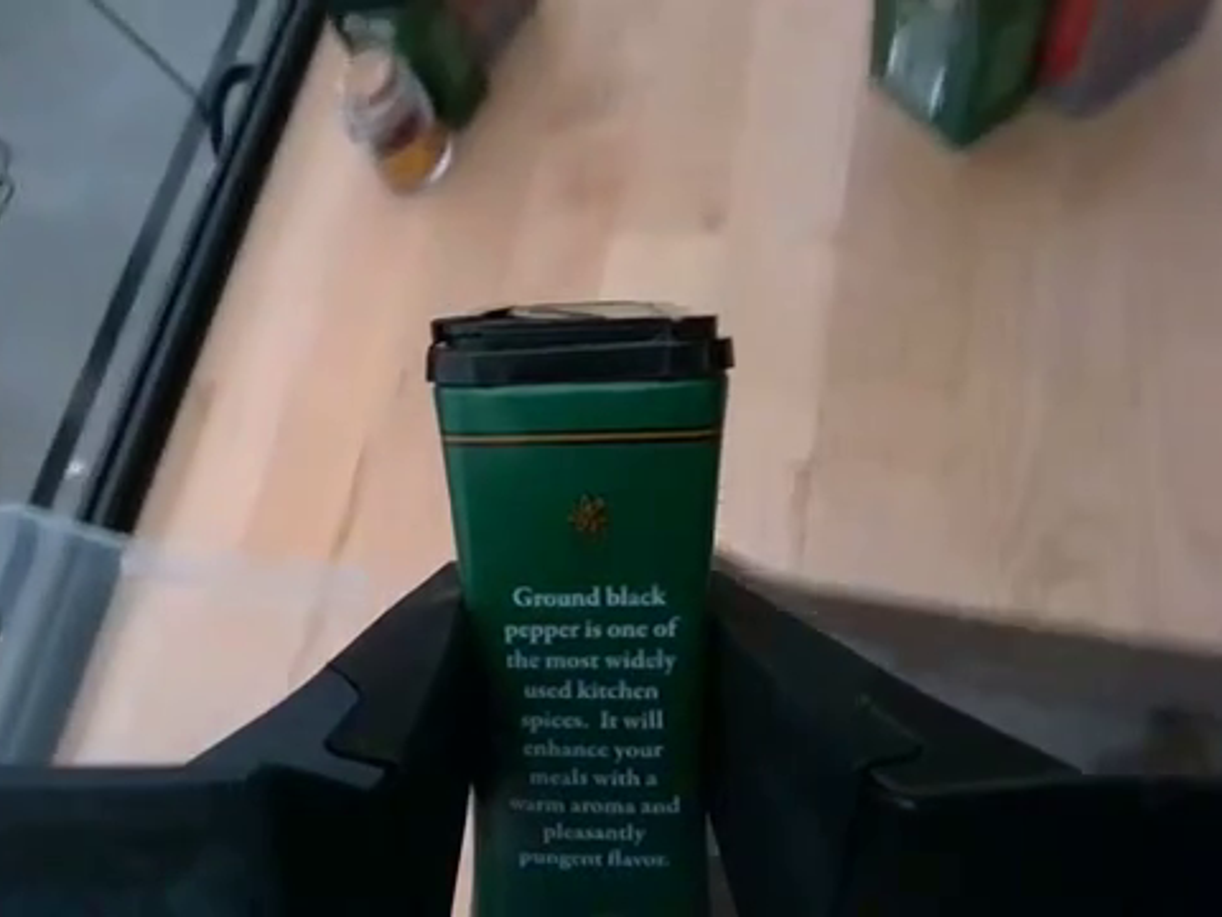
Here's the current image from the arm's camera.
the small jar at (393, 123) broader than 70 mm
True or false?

False

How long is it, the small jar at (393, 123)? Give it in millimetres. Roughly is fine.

63 mm

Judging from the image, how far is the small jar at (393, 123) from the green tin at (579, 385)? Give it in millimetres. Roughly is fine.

338 mm

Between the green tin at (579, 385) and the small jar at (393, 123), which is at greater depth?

The small jar

